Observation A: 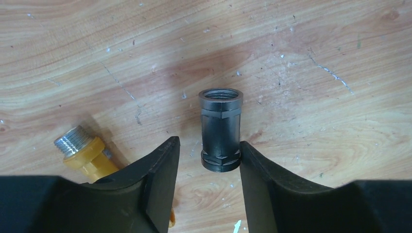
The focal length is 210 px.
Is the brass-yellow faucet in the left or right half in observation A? left
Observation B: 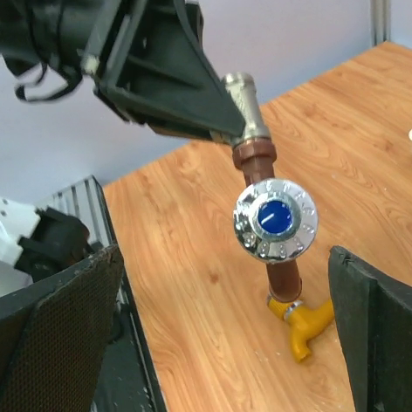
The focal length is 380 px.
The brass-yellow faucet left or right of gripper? right
